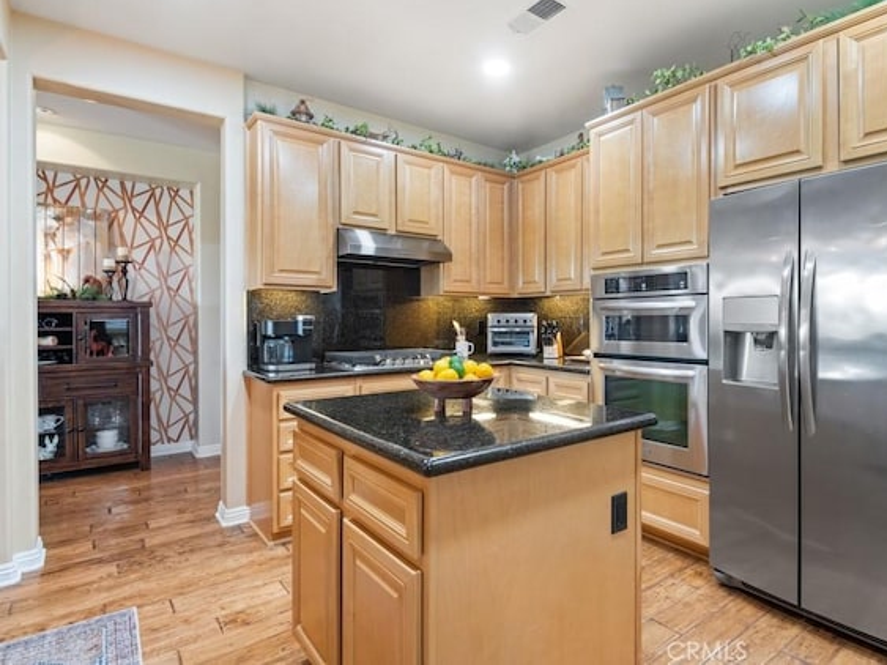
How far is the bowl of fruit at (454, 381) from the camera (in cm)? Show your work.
Edges: (434, 411), (494, 371)
Physical size ≈ 22.4 cm
Apparent size = sqrt((494 - 434)^2 + (411 - 371)^2) = 72 px
Focal length ≈ 520 px
Distance from the camera = focal length * physical size / apparent size = 520 * 22.4 / 72 = 161.8 cm
